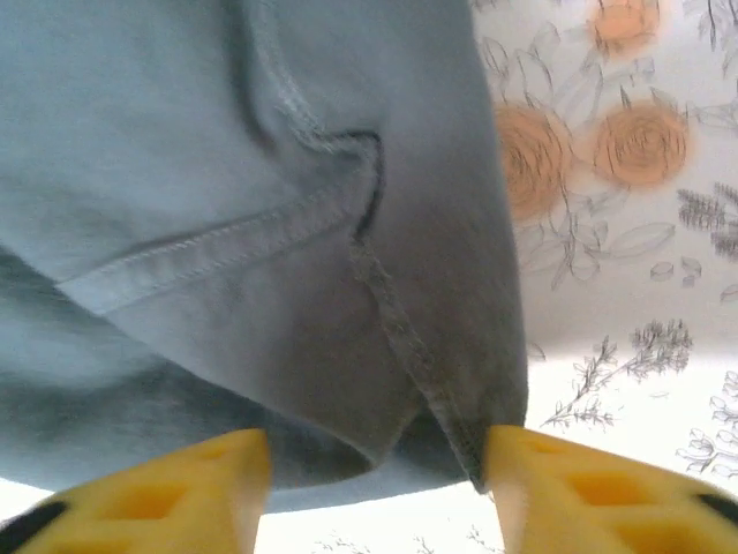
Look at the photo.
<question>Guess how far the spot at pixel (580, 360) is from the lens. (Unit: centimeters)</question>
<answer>14.6 cm</answer>
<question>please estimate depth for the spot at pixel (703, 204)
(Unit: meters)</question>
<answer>0.138 m</answer>
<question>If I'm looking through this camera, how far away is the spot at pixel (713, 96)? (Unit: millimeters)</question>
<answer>136 mm</answer>
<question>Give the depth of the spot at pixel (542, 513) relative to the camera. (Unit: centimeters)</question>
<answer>6.6 cm</answer>
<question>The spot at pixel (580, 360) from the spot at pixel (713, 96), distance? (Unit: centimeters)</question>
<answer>9.1 cm</answer>
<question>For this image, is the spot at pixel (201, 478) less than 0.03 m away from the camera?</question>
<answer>no</answer>
